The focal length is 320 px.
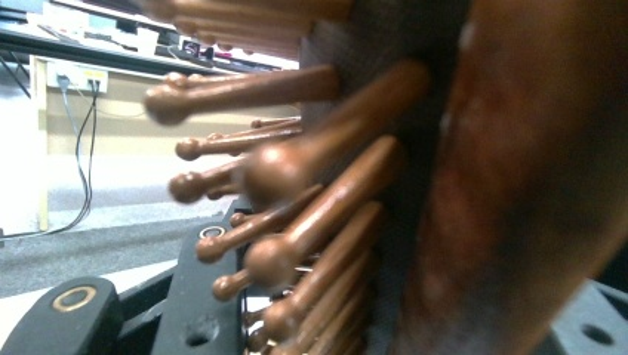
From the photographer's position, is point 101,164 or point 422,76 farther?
point 101,164

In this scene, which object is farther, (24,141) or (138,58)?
(24,141)

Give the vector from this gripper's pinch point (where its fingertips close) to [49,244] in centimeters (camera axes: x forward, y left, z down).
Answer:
(111.5, 102.7, 25.6)

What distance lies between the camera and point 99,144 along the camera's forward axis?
1.25 metres

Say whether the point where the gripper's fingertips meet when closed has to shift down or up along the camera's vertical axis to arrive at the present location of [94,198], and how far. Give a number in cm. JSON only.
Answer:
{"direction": "down", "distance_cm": 9.2}

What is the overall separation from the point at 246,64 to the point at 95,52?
3.513ft

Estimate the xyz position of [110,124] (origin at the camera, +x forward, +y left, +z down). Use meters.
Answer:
(1.247, 0.796, -0.207)

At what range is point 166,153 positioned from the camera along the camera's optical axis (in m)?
1.43

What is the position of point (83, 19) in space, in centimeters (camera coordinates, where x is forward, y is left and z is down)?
(129.8, 93.8, -64.4)

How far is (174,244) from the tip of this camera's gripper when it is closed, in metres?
1.50

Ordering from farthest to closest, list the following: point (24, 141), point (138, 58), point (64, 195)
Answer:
1. point (24, 141)
2. point (64, 195)
3. point (138, 58)

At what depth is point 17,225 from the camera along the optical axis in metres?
1.28

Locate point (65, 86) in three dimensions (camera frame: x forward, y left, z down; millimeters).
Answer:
(1114, 867, -320)

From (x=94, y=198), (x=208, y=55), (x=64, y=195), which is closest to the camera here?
(x=64, y=195)

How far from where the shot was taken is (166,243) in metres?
1.43

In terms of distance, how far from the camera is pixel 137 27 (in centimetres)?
145.4

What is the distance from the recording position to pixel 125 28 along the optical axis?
1447mm

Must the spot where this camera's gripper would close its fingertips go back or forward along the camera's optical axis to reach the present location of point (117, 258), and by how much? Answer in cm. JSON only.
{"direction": "forward", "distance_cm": 115.8}

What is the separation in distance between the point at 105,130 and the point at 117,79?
0.21 metres

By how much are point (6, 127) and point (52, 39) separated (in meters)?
1.75

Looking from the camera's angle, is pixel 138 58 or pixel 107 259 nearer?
pixel 138 58

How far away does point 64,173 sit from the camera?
48.93 inches

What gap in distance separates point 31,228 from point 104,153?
16.68 inches

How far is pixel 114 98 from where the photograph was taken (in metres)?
1.22

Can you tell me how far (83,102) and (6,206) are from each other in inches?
25.39

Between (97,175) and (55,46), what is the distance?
2.221ft

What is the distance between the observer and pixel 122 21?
1.42 meters
